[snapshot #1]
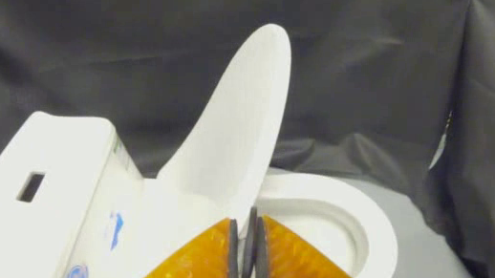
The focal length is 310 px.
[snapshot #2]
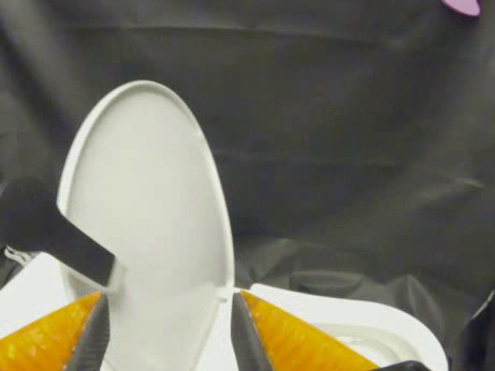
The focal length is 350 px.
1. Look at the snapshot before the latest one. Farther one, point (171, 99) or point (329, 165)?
point (329, 165)
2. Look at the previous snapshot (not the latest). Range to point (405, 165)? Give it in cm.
110.1 cm
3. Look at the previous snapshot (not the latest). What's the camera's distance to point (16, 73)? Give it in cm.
89.9 cm
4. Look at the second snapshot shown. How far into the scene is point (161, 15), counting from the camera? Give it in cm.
79.6 cm
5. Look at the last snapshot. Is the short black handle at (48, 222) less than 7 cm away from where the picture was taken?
no
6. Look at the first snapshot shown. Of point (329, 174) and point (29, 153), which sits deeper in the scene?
point (329, 174)
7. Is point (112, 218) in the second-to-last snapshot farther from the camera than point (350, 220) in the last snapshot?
no
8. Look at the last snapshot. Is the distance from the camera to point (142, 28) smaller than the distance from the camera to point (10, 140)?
yes
